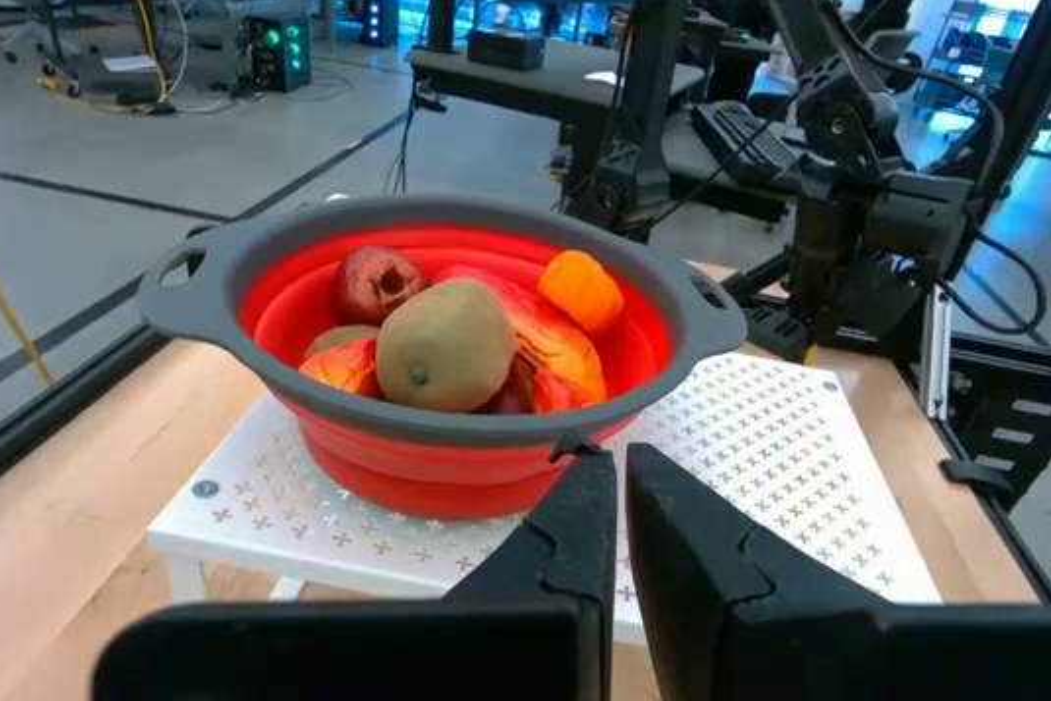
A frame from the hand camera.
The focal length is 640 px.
object width the bowl: 17.0 cm
depth at the fruit at 446,336: 22.0 cm
